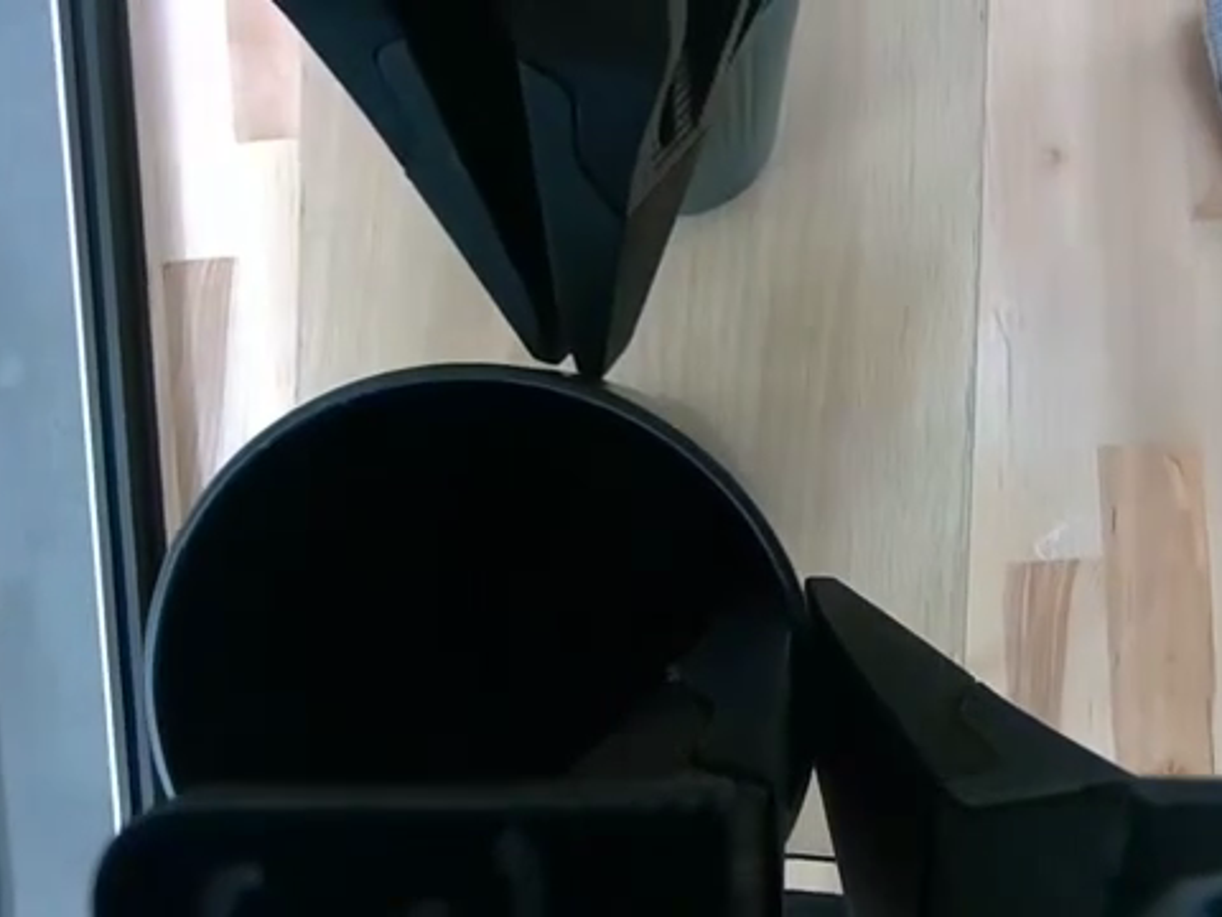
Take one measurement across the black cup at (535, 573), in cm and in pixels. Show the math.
Physical span: about 7.0 cm
Edge pixels: (158, 584), (789, 567)
Apparent span = sqrt((789 - 158)^2 + (584 - 567)^2) = 631 px
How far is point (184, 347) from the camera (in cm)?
40.8
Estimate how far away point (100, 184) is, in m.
0.40
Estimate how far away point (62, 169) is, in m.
0.42
